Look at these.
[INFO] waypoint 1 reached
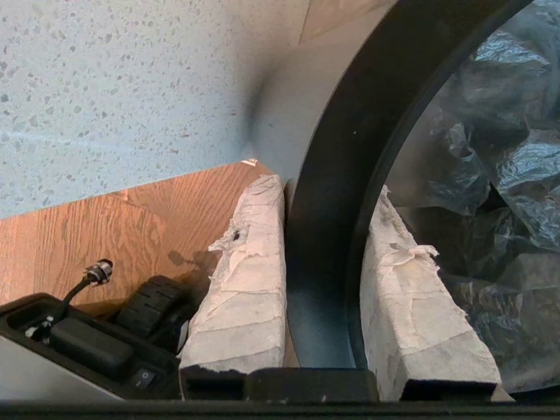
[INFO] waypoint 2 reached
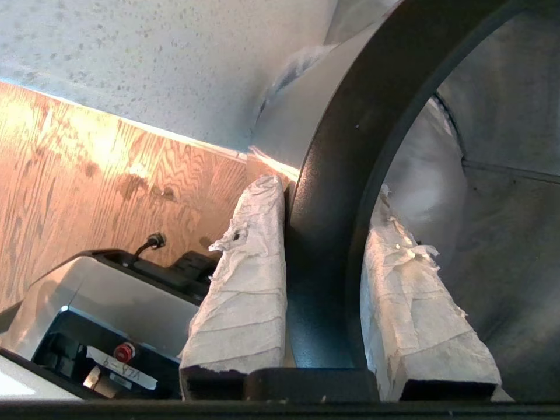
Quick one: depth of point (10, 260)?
about 37.5 inches
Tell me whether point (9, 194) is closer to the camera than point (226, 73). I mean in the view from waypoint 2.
no
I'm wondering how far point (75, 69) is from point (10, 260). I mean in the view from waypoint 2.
about 36.5 inches
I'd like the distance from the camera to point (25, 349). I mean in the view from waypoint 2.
about 24.9 inches
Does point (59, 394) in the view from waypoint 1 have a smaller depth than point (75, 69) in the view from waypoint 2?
no
